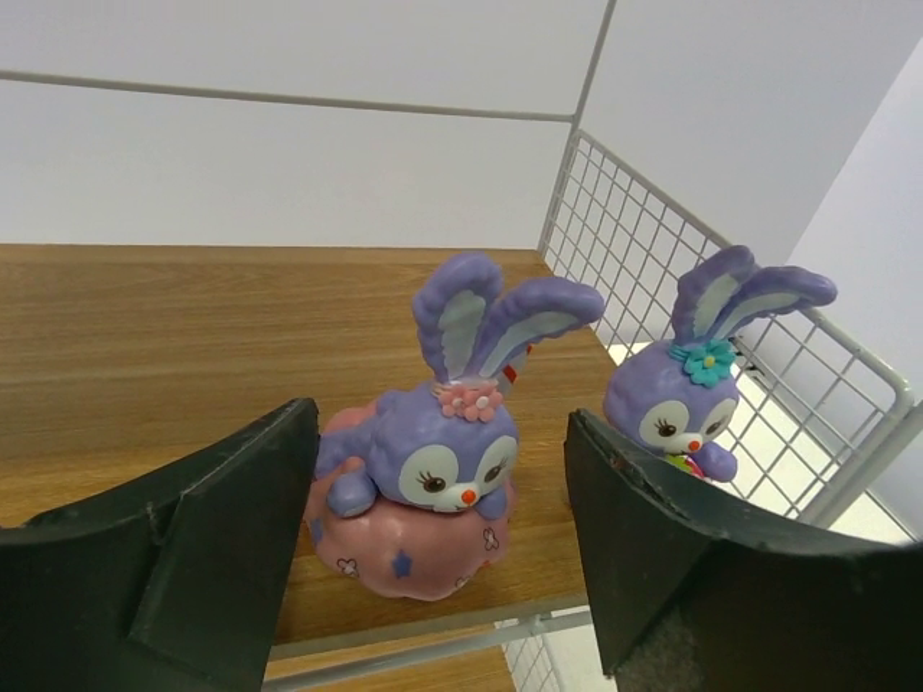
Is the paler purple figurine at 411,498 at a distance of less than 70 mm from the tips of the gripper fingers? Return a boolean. true
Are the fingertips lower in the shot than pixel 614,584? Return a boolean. False.
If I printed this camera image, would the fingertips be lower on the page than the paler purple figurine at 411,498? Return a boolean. False.
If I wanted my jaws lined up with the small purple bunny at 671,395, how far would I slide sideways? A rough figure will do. Probably 6 cm right.
